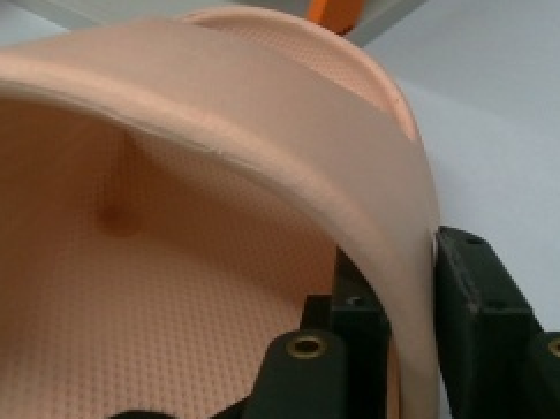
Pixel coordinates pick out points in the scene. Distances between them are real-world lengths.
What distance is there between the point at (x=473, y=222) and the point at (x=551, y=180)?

4.1 cm

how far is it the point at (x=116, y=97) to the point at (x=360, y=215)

3.6 cm

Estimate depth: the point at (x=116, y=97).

7.1 cm

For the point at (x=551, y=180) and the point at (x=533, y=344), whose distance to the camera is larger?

the point at (x=551, y=180)

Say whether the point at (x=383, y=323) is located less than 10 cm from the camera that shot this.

yes

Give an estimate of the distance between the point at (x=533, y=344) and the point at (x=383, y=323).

2.2 cm

